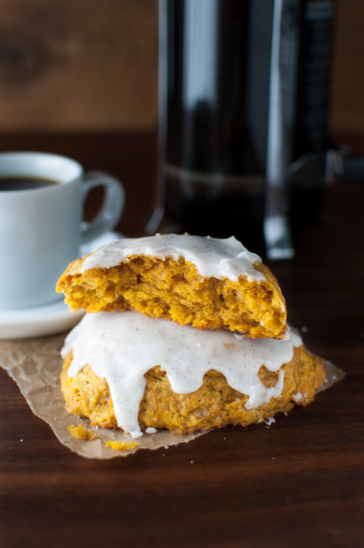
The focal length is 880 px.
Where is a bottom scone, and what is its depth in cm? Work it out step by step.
Location: (159, 383)
Endpoints: (62, 370), (321, 383)
Size in the image = √((321 − 62)² + (383 − 370)²) = 259 px
Physical size ≈ 9.0 cm
Distance = focal length × physical size / size in the image = 880 × 9.0 / 259 = 30.6 cm
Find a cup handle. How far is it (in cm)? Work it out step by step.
Location: (107, 205)
Endpoints: (96, 237), (108, 174)
Size in the image = √((108 − 96)² + (237 − 174)²) = 64 px
Physical size ≈ 3.1 cm
Distance = focal length × physical size / size in the image = 880 × 3.1 / 64 = 42.6 cm
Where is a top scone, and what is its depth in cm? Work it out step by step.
Location: (180, 283)
Endpoints: (65, 270), (284, 299)
Size in the image = √((284 − 65)² + (299 − 270)²) = 221 px
Physical size ≈ 7.7 cm
Distance = focal length × physical size / size in the image = 880 × 7.7 / 221 = 30.7 cm
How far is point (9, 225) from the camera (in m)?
0.35
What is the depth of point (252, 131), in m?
0.41
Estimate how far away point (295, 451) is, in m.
0.29
